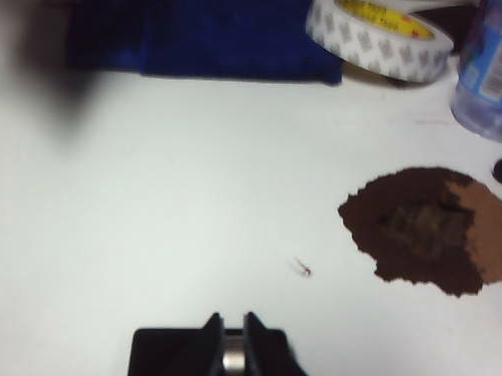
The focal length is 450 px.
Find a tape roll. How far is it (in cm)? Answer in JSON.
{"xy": [373, 36], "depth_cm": 31.8}
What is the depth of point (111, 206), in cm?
21.4
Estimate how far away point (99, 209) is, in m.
0.212
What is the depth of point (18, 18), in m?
0.366
